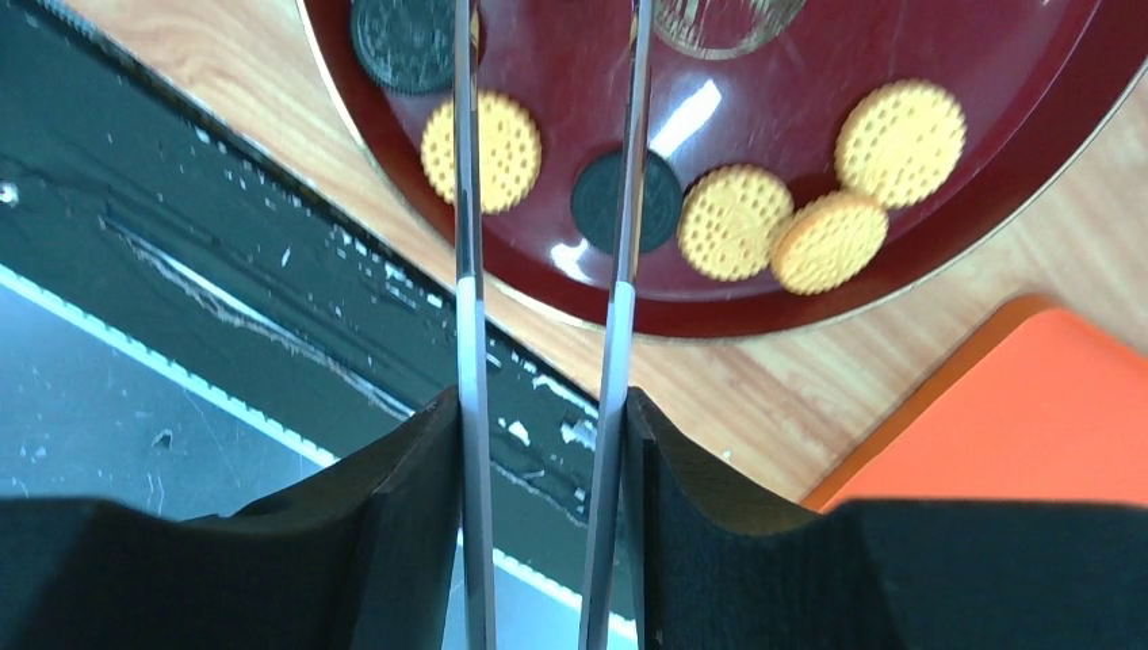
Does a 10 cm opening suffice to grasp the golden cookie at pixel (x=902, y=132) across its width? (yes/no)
Yes

